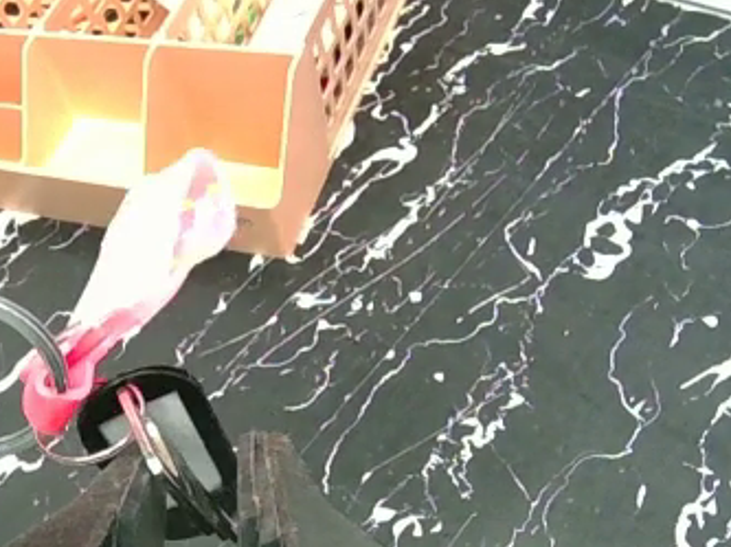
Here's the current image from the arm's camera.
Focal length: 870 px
Comparing how far point (343, 328) and the keys @ (159, 416) are from the camera, the farther is point (343, 328).
Point (139, 12) and the keys @ (159, 416) sit about 49.7 centimeters from each other.
From the viewpoint of this photo, point (293, 207) is 46.3 centimeters away.
The distance separating point (66, 1) and point (271, 124) is roughly 14.6 centimeters.
